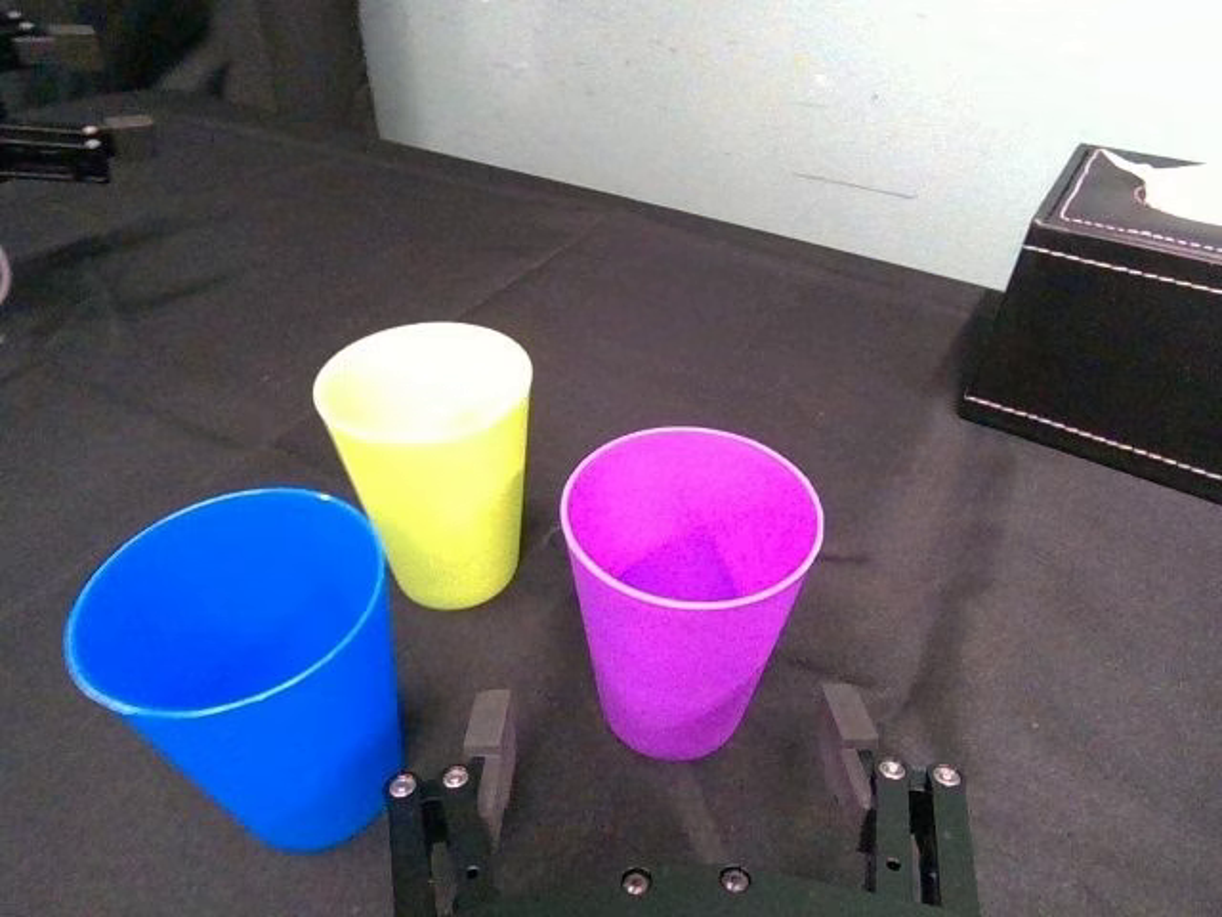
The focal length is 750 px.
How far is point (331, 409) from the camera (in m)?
0.219
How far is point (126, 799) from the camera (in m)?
0.209
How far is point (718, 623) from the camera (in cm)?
16.3
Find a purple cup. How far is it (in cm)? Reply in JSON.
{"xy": [690, 574], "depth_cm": 23.7}
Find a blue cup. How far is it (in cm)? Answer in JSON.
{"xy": [237, 660], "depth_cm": 20.7}
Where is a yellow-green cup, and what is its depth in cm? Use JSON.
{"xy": [430, 459], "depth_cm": 20.6}
